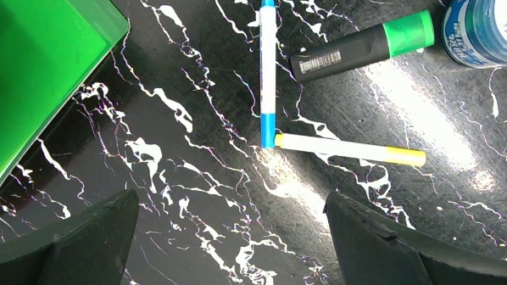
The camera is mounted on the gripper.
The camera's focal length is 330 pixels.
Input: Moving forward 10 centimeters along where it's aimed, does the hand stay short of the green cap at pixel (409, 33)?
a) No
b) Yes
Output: b
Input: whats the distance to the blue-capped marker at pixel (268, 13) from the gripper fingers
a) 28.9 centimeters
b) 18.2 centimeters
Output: b
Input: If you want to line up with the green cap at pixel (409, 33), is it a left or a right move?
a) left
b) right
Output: b
